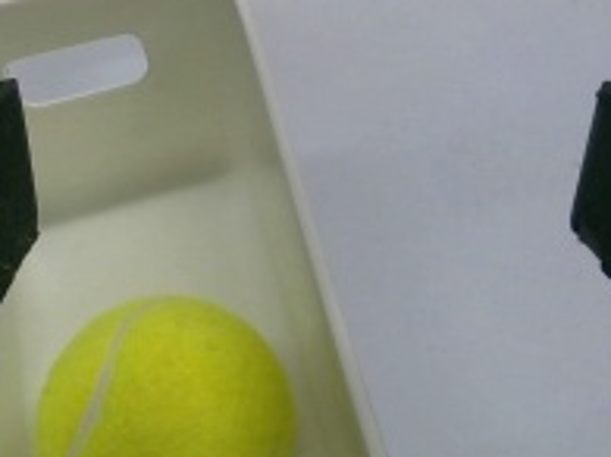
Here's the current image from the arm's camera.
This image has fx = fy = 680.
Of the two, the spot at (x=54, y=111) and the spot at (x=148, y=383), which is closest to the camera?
The spot at (x=148, y=383).
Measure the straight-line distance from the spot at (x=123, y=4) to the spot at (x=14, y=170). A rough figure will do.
10 cm.
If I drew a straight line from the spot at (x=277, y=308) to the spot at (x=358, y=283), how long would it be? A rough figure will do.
3 cm.
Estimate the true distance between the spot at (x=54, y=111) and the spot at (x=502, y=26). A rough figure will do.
19 cm.
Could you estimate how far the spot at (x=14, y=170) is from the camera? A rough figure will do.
9 cm.
